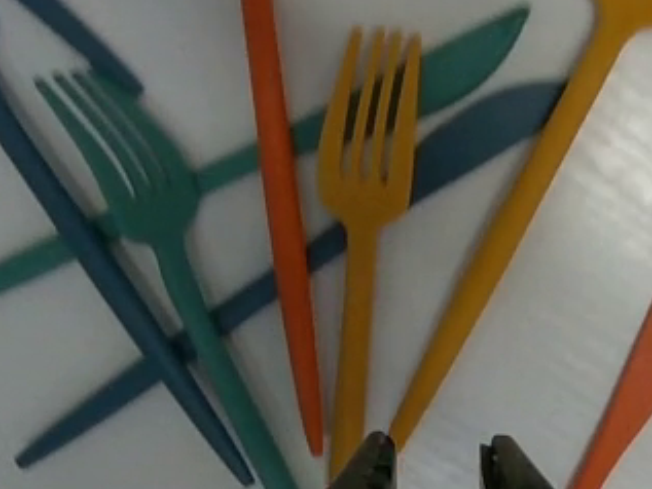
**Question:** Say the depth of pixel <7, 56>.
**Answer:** 22.6 centimeters

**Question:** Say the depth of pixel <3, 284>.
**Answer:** 23.6 centimeters

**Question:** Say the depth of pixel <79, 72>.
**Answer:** 22.3 centimeters

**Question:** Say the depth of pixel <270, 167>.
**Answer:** 20.9 centimeters

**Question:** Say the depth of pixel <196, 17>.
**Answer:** 21.3 centimeters

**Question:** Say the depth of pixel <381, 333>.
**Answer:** 21.6 centimeters

